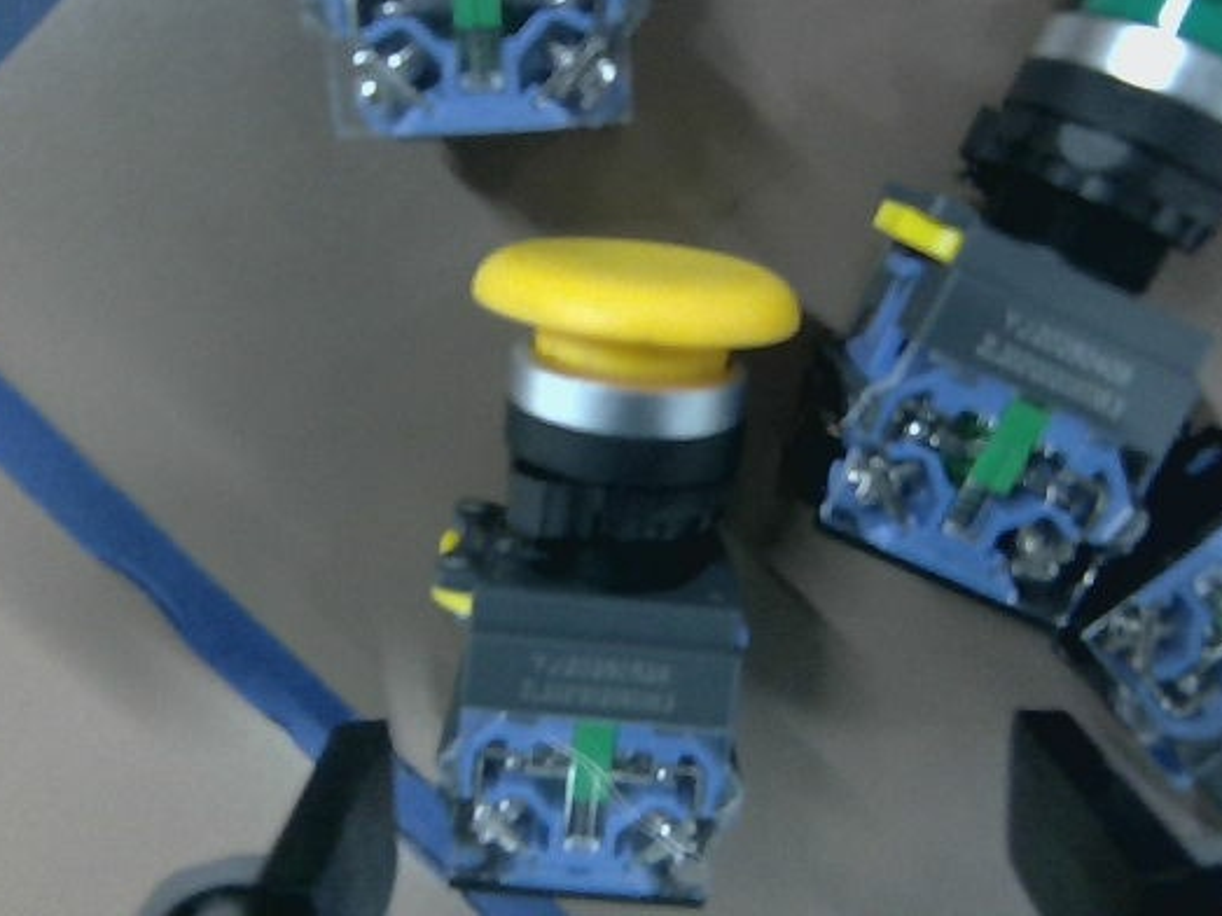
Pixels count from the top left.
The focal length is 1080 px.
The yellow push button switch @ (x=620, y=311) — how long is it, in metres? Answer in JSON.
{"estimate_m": 0.036}
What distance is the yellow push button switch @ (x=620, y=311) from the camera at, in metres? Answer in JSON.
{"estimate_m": 0.115}
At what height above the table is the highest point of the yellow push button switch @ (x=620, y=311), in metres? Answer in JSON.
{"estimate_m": 0.035}
